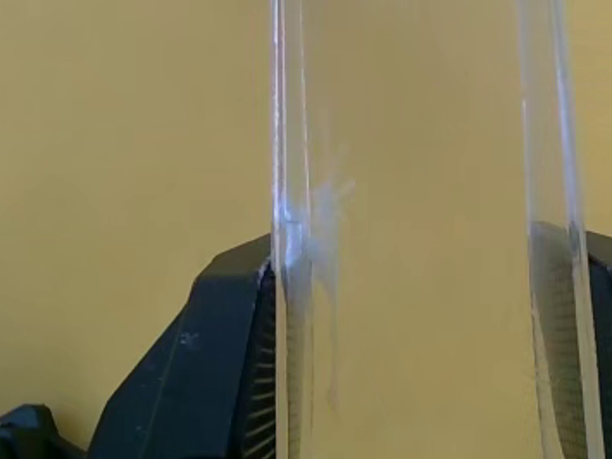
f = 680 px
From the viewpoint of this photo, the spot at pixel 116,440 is 6.2 cm away.
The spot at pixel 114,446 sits 6.2 cm from the camera.
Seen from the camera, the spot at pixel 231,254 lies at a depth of 8.6 cm.
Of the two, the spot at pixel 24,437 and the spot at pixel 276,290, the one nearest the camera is the spot at pixel 276,290.
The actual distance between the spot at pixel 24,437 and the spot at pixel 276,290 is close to 11.8 cm.
